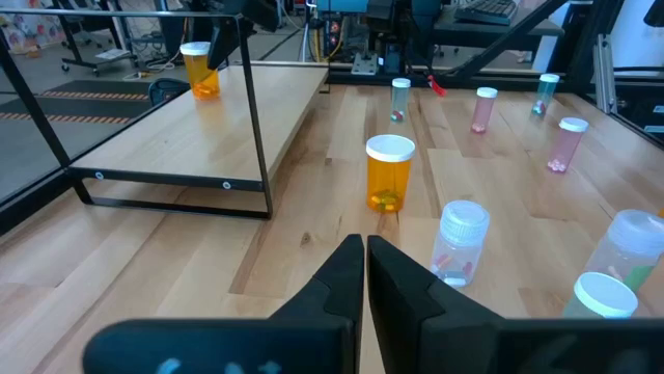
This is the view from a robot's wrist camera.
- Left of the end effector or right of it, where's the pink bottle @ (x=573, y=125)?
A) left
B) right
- B) right
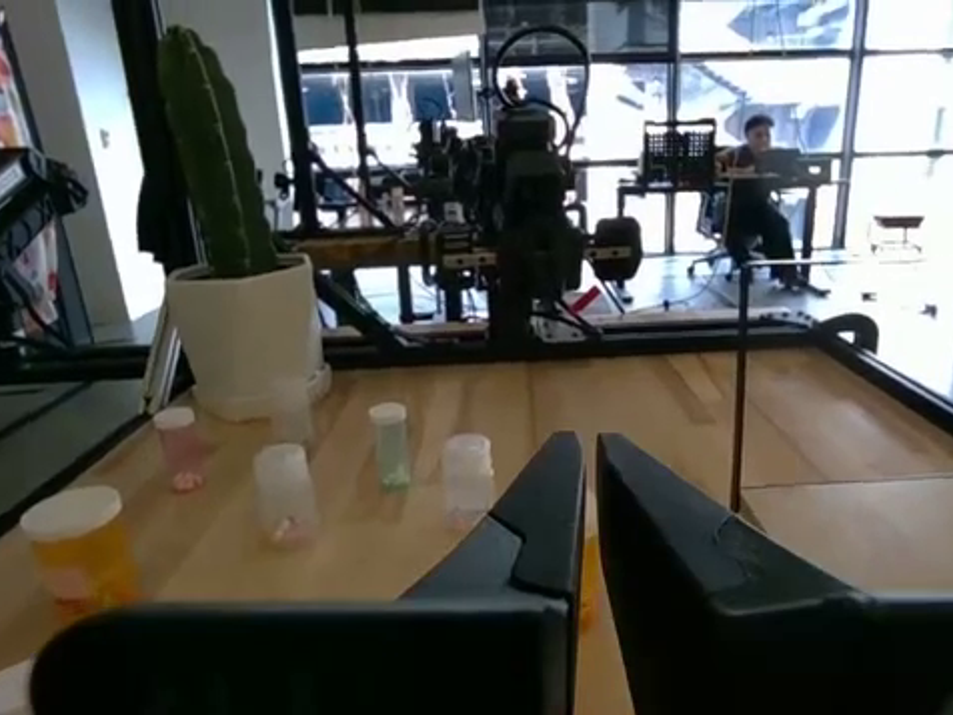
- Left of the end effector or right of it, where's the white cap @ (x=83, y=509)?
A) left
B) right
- A) left
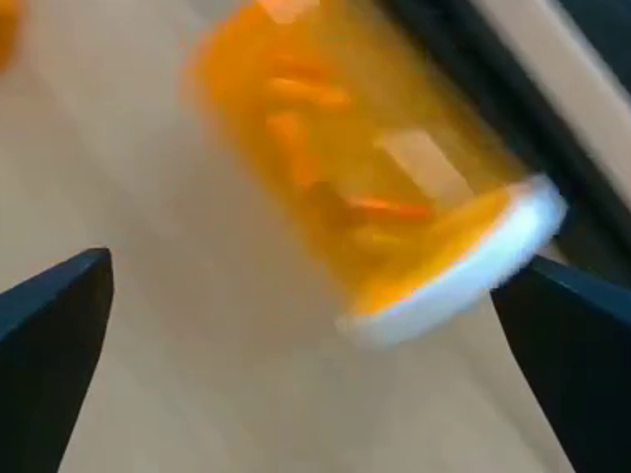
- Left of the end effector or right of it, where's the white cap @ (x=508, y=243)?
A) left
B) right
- B) right
